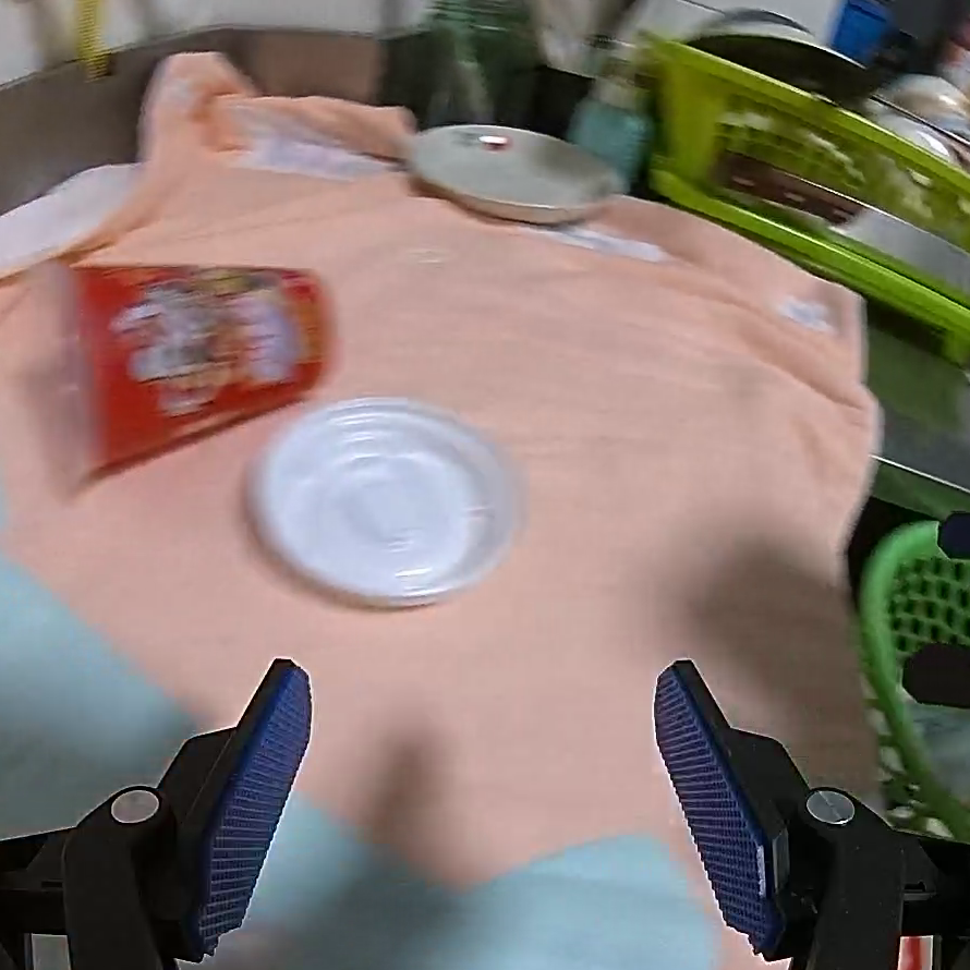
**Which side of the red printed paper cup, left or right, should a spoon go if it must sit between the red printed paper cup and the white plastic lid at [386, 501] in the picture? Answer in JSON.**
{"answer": "right"}

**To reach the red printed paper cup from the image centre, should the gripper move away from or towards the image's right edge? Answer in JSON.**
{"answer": "away from"}

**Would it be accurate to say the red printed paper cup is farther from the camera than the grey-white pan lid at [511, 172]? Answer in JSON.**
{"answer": "no"}

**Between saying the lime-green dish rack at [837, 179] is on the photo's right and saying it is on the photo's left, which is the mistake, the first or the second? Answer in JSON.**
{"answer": "the second"}

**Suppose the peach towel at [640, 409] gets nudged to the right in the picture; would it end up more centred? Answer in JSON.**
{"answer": "no"}

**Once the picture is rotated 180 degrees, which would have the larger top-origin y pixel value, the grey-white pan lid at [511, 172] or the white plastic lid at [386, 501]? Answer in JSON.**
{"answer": "the grey-white pan lid"}

